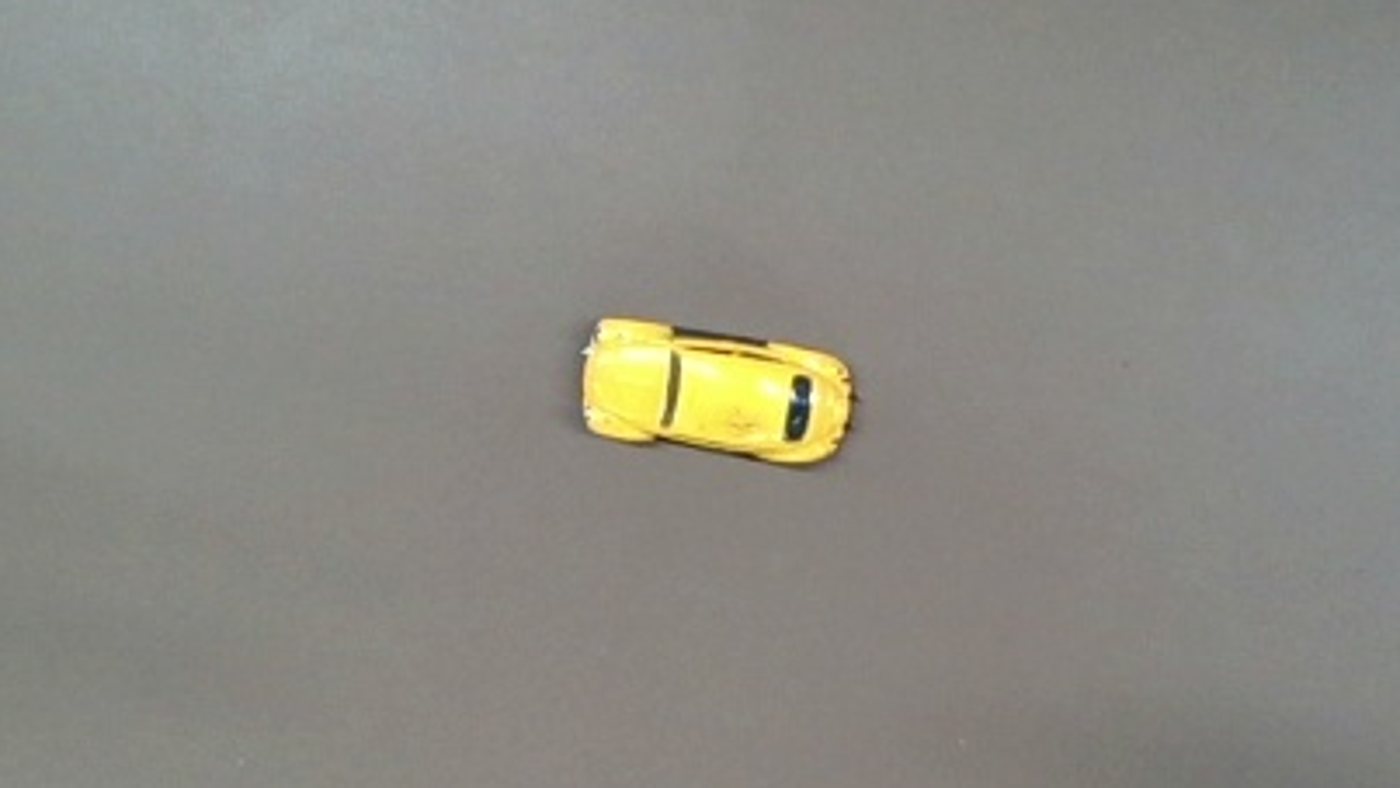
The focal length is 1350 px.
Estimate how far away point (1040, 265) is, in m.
0.539
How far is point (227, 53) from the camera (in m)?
0.544
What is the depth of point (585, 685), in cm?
58.0
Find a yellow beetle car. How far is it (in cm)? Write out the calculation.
Position in the image: (686, 387)
Edges: (585, 373), (849, 412)
Apparent span = sqrt((849 - 585)^2 + (412 - 373)^2) = 267 px
Real span: about 10.6 cm
Depth = focal length * real span / apparent span = 1350 * 10.6 / 267 = 53.6 cm
